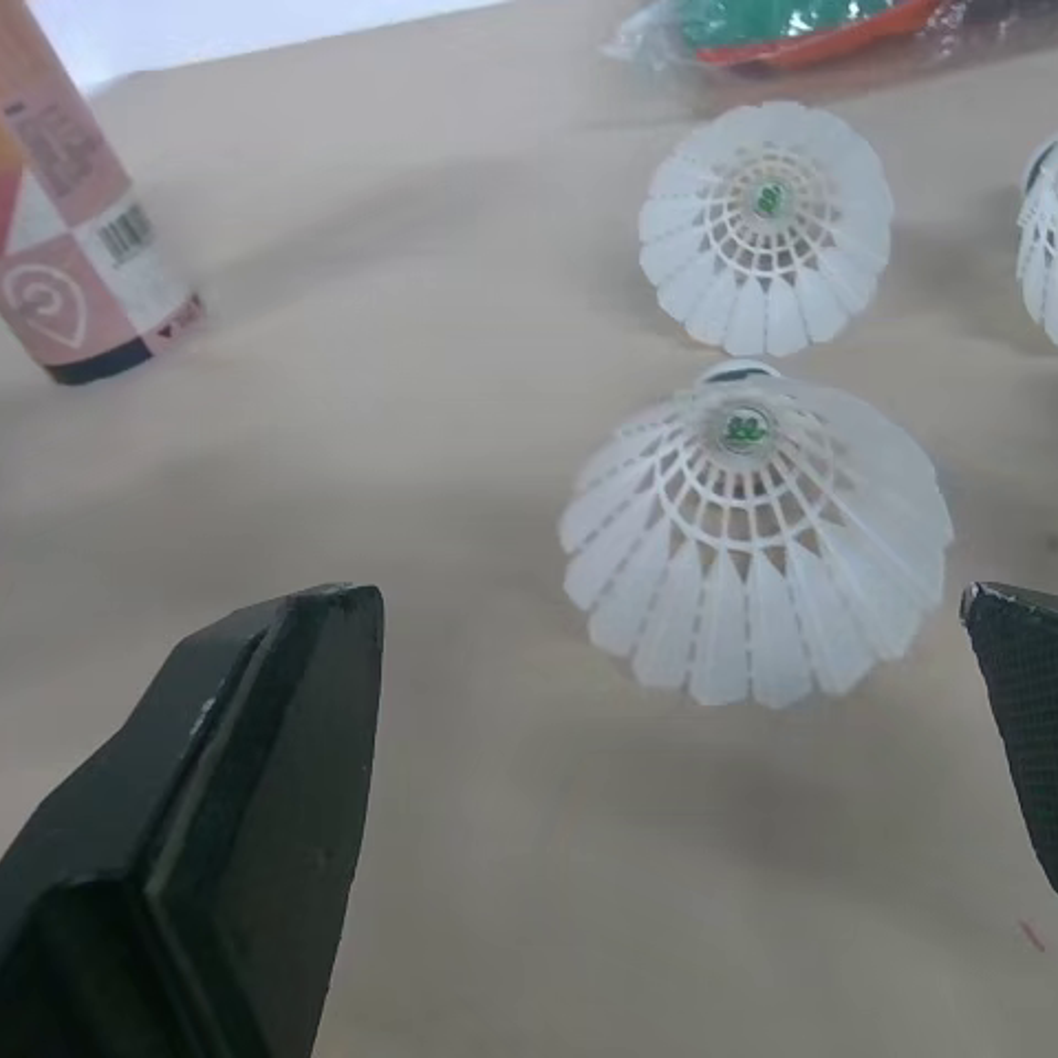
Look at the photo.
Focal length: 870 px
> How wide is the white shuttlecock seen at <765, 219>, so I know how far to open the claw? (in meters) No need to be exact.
0.07m
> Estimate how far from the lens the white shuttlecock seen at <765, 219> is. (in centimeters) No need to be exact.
23cm
